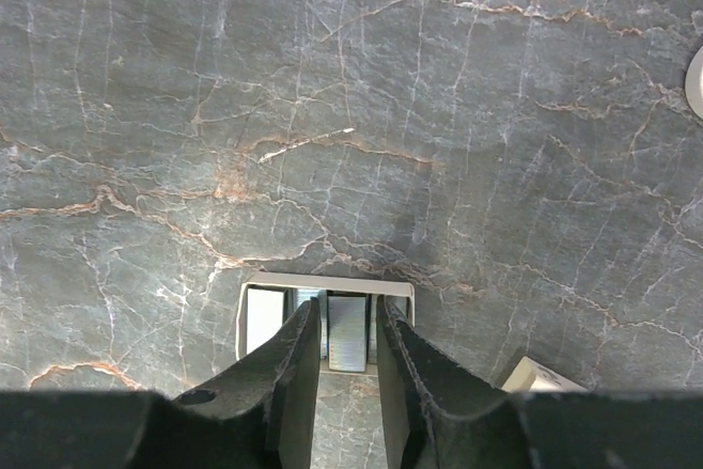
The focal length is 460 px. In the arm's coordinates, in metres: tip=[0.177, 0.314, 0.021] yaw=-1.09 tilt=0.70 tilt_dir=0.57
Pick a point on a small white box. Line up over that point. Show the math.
Small white box: at (255, 322)
Where the gripper would land: (348, 304)
Offset right in the picture ≈ -0.032 m
Offset up in the picture ≈ -0.007 m
Picture right, in the arm's axes = (cos(yaw), sin(yaw)) = (cos(-1.09), sin(-1.09)) = (0.462, -0.887)
Picture up, in the arm's axes = (-sin(yaw), cos(yaw)) = (0.887, 0.462)
Move = offset right * picture right + offset up * picture up = -0.032 * (0.462, -0.887) + (-0.007) * (0.887, 0.462) = (-0.021, 0.025) m
Goal = tip + move = (0.177, 0.314) + (-0.021, 0.025) = (0.156, 0.339) m
Length of the move = sqrt((-0.021)^2 + 0.025^2) = 0.033 m
Lined up before moving (within 0.02 m)? 0.033 >= 0.02, so no
